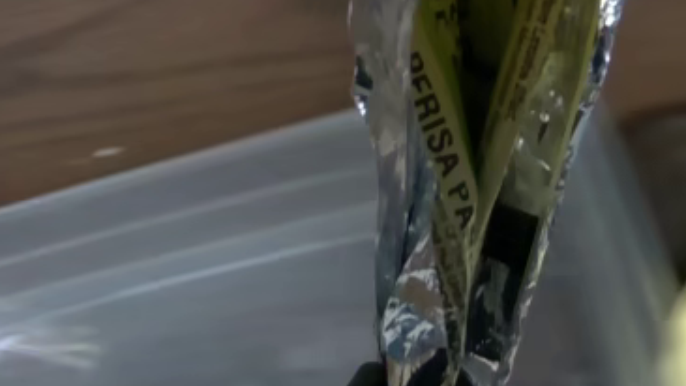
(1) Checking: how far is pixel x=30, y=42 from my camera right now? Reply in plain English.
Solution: From the lens, pixel x=30, y=42 is about 39.4 centimetres away.
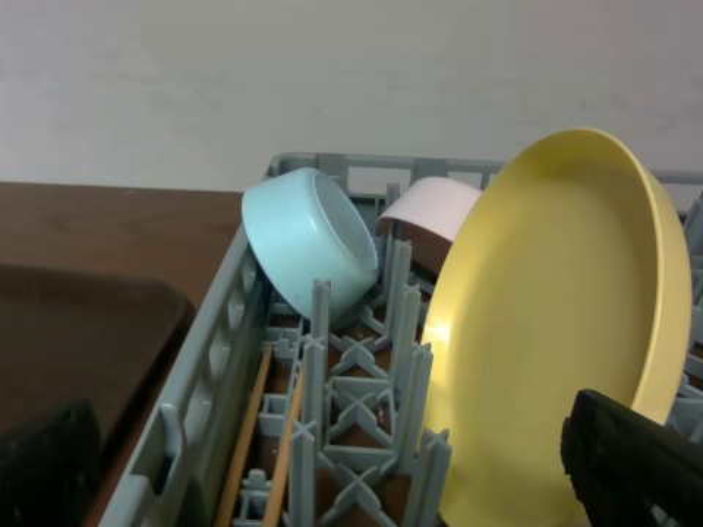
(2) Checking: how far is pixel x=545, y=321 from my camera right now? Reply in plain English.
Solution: From the lens, pixel x=545, y=321 is about 23.4 centimetres away.
